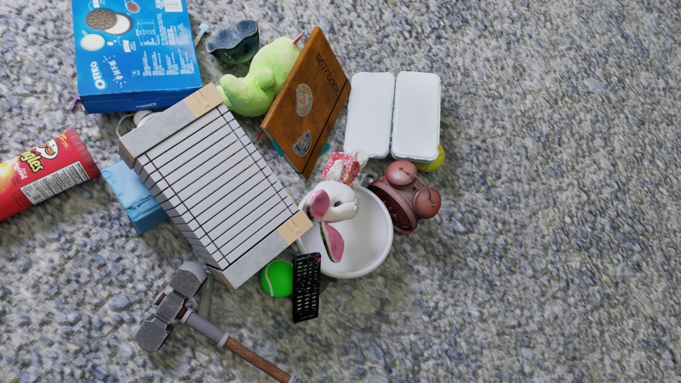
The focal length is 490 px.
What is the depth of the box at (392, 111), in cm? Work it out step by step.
Endpoints: (346, 117), (440, 117)
Real size: about 18.8 cm
Size in the image = 440 - 346 = 94 px
Depth = focal length * real size / size in the image = 490 * 18.8 / 94 = 98.0 cm
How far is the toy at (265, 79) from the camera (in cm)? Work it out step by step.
Endpoints: (221, 94), (304, 33)
Real size: about 19.1 cm
Size in the image = sqrt((304 - 221)^2 + (94 - 33)^2) = 103 px
Depth = focal length * real size / size in the image = 490 * 19.1 / 103 = 90.9 cm
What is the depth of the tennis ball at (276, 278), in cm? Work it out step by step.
Endpoints: (276, 259), (276, 297)
Real size: about 6.5 cm
Size in the image = 297 - 259 = 38 px
Depth = focal length * real size / size in the image = 490 * 6.5 / 38 = 83.8 cm
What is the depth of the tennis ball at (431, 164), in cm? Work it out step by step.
Endpoints: (417, 169), (444, 151)
Real size: about 6.6 cm
Size in the image = sqrt((444 - 417)^2 + (169 - 151)^2) = 32 px
Depth = focal length * real size / size in the image = 490 * 6.6 / 32 = 101.1 cm
